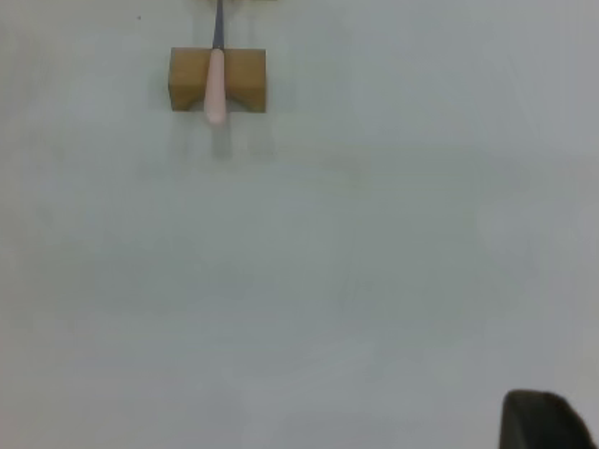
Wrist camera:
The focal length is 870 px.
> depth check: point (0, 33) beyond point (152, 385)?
yep
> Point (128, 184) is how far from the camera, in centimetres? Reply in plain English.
The depth at point (128, 184) is 54.0 cm.
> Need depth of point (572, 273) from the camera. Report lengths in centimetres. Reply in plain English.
In camera coordinates, point (572, 273) has a depth of 52.2 cm.
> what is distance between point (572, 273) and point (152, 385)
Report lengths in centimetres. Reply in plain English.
The segment joining point (572, 273) and point (152, 385) has a length of 25.2 cm.
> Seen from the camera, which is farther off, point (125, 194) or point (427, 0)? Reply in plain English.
Of point (125, 194) and point (427, 0), the more remote from the camera is point (427, 0).
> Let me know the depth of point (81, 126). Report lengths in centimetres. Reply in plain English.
Point (81, 126) lies at roughly 55.9 cm from the camera.
